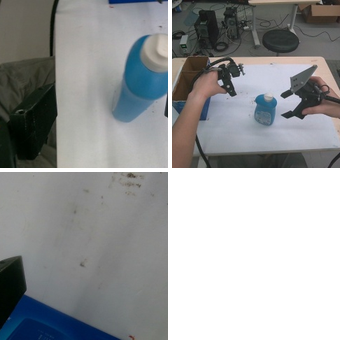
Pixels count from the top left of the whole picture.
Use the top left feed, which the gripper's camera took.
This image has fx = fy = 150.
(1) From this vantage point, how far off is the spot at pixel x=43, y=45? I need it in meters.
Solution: That's 1.165 meters.
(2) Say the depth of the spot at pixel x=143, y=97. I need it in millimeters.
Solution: Around 147 millimeters.
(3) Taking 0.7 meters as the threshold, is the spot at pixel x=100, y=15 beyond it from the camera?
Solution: No.
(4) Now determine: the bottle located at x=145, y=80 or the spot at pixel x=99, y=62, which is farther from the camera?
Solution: The spot at pixel x=99, y=62 is further away.
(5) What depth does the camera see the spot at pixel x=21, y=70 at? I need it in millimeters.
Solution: The spot at pixel x=21, y=70 sits about 463 millimeters away.
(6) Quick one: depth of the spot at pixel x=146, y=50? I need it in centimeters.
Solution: Close to 12.7 centimeters.
